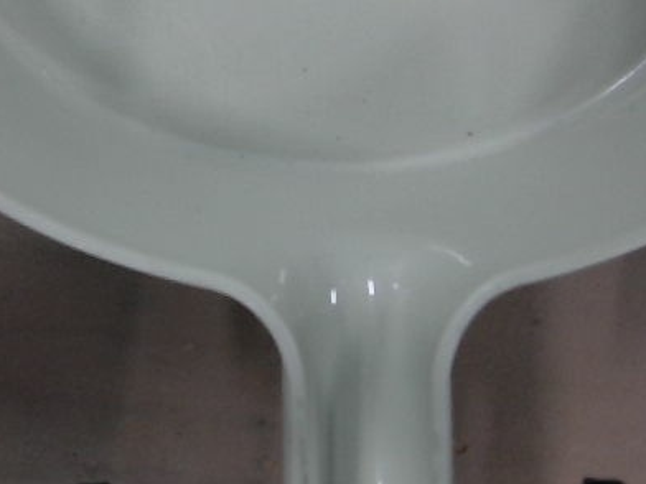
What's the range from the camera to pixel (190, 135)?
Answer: 7.5 inches
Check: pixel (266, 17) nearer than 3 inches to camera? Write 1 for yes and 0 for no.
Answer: 0
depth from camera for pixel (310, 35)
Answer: 7.4 inches
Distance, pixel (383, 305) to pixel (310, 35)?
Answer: 3.0 inches
